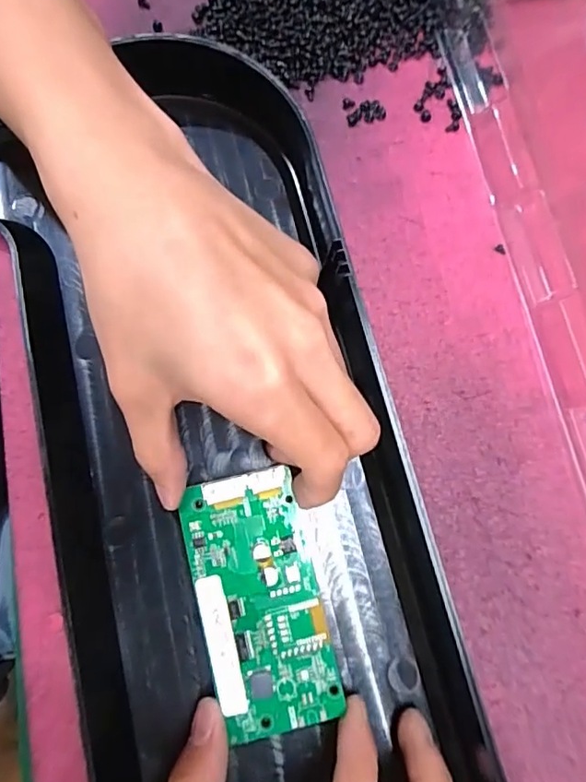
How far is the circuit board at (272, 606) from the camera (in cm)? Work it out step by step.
Edges: (229, 477), (289, 733)
Physical size ≈ 10.3 cm
Size in pixels = √((289 - 229)² + (733 - 477)²) = 263 px
Focal length ≈ 550 px
Depth = focal length · physical size / size in pixels = 550 · 10.3 / 263 = 21.5 cm
